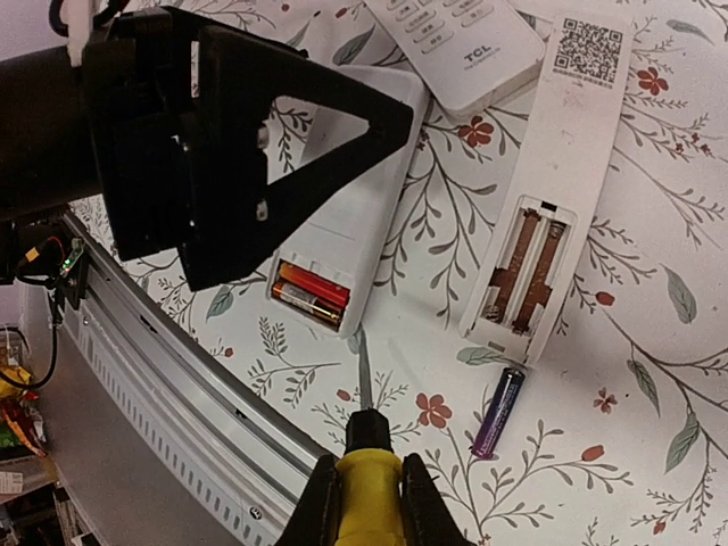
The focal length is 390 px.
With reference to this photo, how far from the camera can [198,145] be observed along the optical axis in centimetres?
7.7

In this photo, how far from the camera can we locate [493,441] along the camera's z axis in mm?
154

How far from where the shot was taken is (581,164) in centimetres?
12.6

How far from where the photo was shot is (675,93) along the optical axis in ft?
0.394

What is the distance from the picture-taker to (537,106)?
133mm

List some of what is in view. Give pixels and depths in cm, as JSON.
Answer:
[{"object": "loaded remote", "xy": [341, 245], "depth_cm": 17.8}, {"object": "purple battery", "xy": [498, 413], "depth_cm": 15.4}, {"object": "bare-bayed remote", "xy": [570, 148], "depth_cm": 12.7}]

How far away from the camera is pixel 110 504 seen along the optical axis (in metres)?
0.365

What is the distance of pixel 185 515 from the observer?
276 millimetres

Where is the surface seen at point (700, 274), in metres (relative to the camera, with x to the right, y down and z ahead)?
(0.139, 0.002, 0.120)

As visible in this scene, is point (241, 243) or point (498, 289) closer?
point (241, 243)

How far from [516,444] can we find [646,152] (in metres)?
0.141

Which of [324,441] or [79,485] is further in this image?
[79,485]

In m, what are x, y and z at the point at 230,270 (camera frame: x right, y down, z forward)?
(-0.038, 0.000, 0.105)

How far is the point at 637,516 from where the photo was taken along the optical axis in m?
0.128

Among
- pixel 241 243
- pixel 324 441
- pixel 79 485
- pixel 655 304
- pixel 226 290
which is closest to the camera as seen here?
pixel 241 243

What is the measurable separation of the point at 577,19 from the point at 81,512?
2.746 feet

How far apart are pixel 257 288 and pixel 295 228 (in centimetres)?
11.9

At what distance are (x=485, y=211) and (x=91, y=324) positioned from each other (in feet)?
1.295
